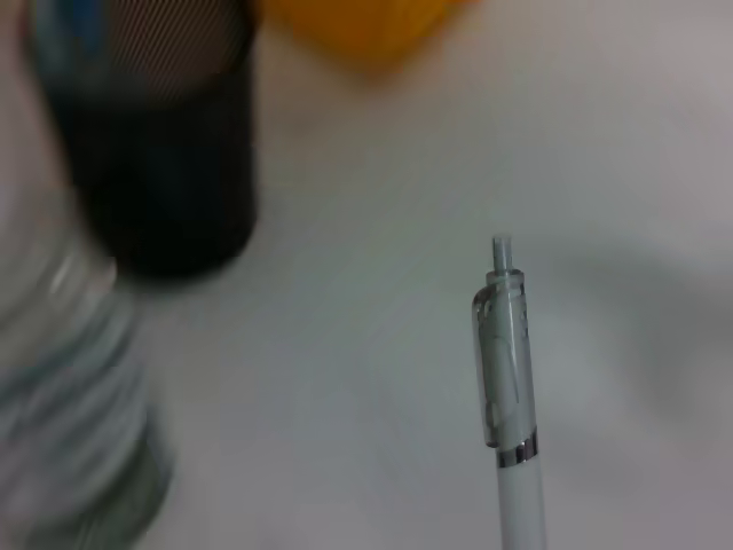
Less than 600 mm from the camera: is that where the holder at 160,138 is?

Yes.

Need the farther of point 267,146 and point 655,468 from the camera.

Point 267,146.

Compute the norm of the vector from point 300,117 to the holder at 160,138. I need it in mm.

Roughly 128 mm.

Estimate how far from the lens point 236,361 is. I need it in mm.

Roughly 293 mm.

How far does point 451,31 lie from the point of view of this shot? I need it in mm.

Roughly 405 mm.

How far is point 207,189 from me, looking through this camera? I need it in mm.

Roughly 282 mm.

Camera distance of point 607,377? I need it in mm.

Roughly 302 mm.

